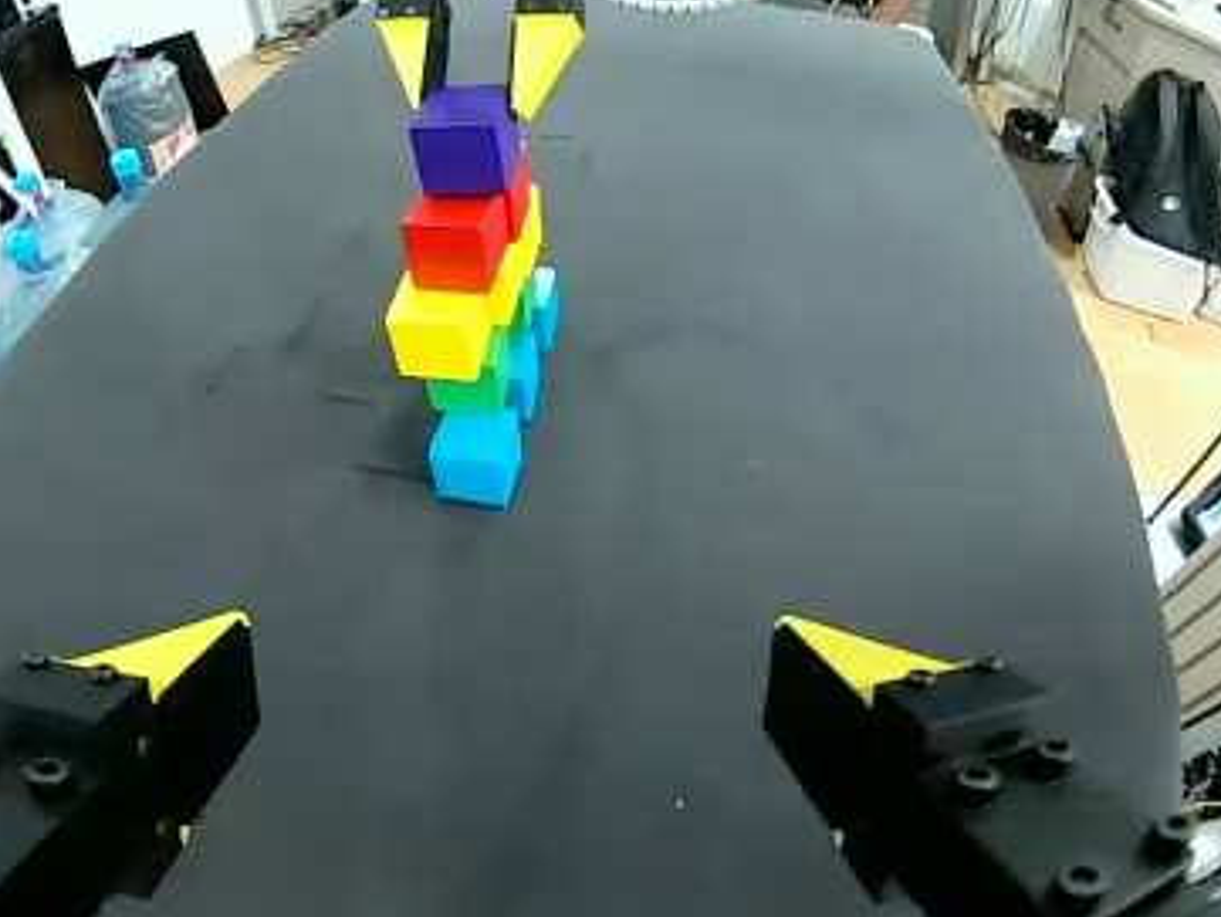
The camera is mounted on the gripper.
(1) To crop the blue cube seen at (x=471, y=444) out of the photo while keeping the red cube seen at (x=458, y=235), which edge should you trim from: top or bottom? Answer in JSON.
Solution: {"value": "bottom"}
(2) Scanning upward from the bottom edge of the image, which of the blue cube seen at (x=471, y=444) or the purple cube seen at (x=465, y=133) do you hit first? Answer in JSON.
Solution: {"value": "the blue cube"}
